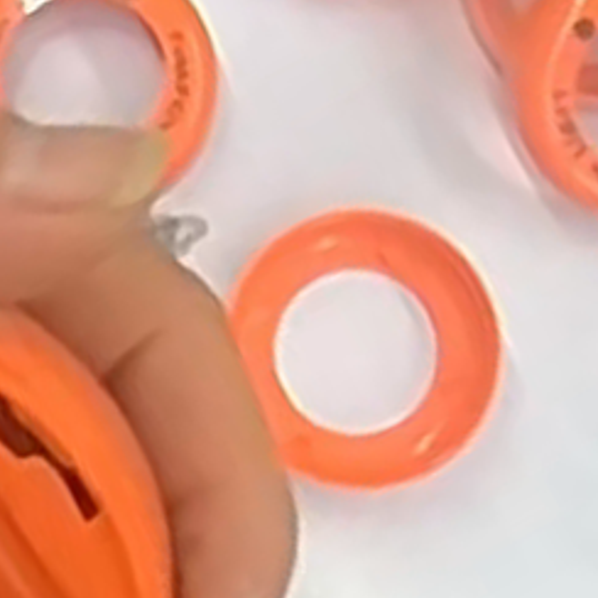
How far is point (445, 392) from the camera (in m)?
0.441
